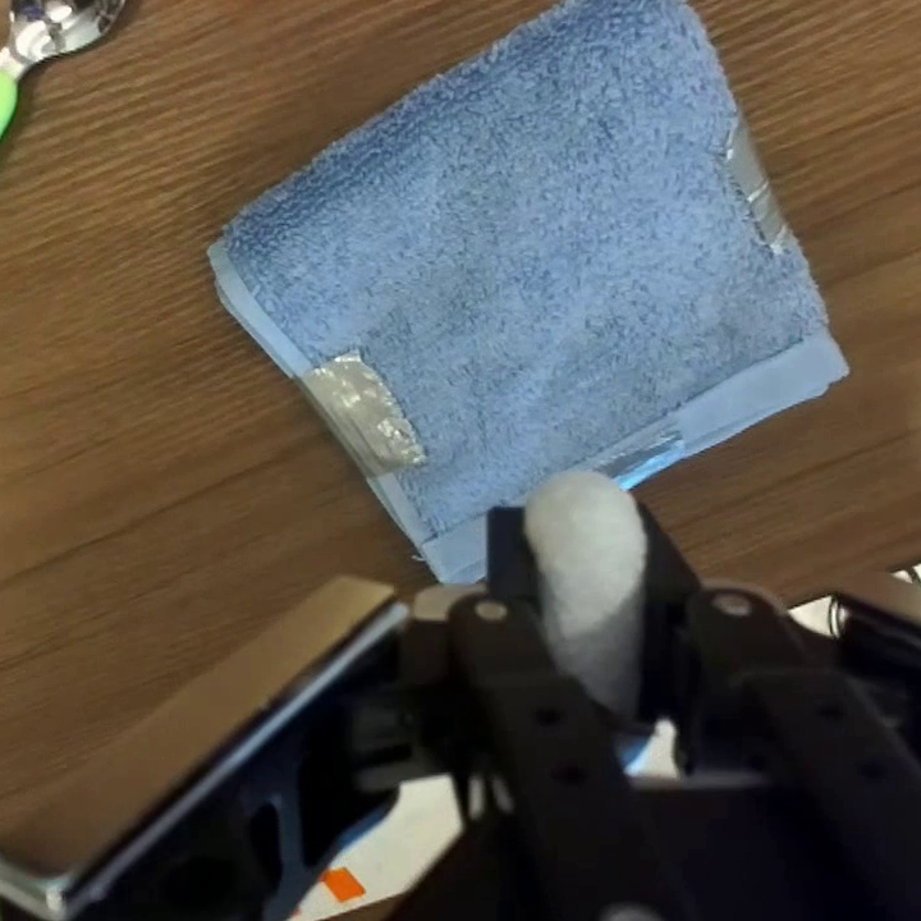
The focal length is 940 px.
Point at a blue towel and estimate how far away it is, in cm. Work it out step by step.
Position in the image: (519, 279)
Opposite edges: (315, 399), (757, 164)
Apparent size = √((757 − 315)² + (399 − 164)²) = 501 px
Real size ≈ 16.7 cm
Depth = focal length × real size / apparent size = 940 × 16.7 / 501 = 31.3 cm
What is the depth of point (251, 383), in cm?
35.1
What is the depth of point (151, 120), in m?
0.305
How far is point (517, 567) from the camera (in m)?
0.151
